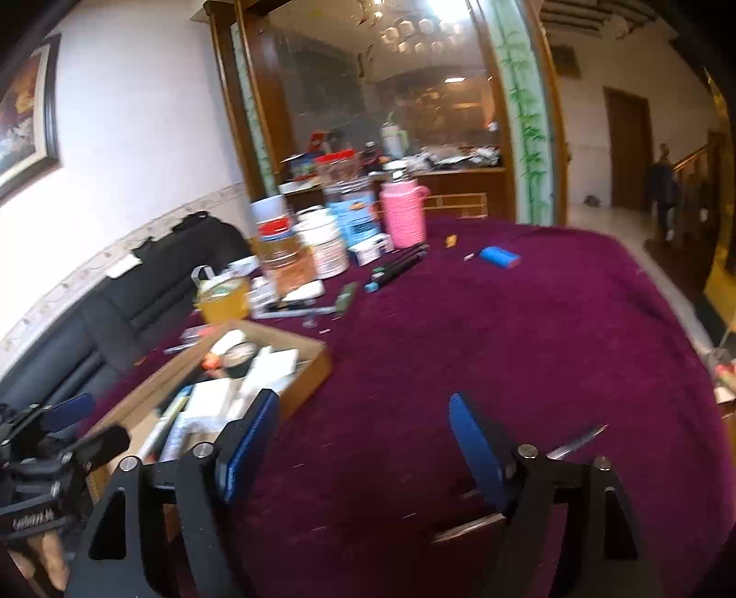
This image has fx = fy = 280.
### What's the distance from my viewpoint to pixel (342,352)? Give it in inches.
13.5

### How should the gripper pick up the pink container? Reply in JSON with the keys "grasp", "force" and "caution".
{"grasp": "close the jaws around the sides of the body or on the handle", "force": "moderate", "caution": "keep it upright and avoid knocking the jars beside it"}

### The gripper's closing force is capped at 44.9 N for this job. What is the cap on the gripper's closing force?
The closing force is capped at 44.9 N.

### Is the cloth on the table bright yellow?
No, the cloth is a dark purple-red.

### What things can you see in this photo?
I can see a cloth-covered table with jars, a pink bottle, pens, a small blue object and an open box of odds and ends, with a black sofa, a framed picture and a large mirror around it.

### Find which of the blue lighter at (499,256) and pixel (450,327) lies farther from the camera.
blue lighter at (499,256)

